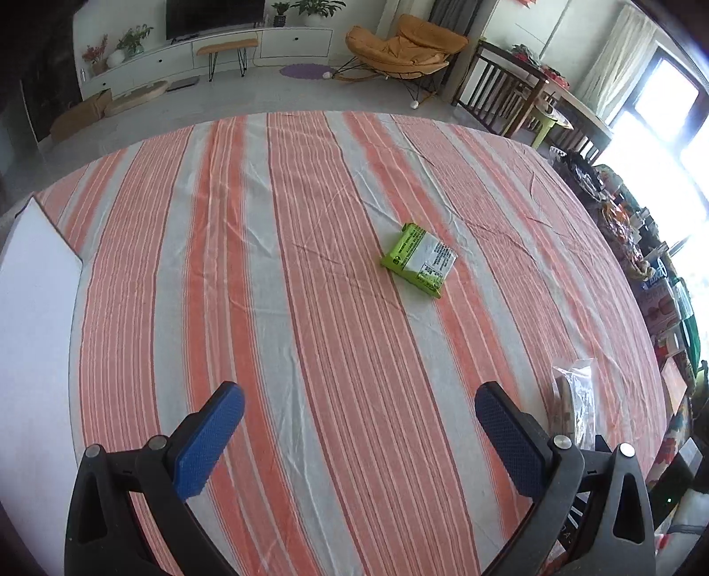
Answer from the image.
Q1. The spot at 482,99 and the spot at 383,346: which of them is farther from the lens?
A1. The spot at 482,99.

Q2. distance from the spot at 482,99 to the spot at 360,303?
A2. 2.204 m.

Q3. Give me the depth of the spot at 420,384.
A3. 0.185 m.

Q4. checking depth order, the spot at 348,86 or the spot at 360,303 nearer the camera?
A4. The spot at 360,303.

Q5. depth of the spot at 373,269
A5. 0.218 m.

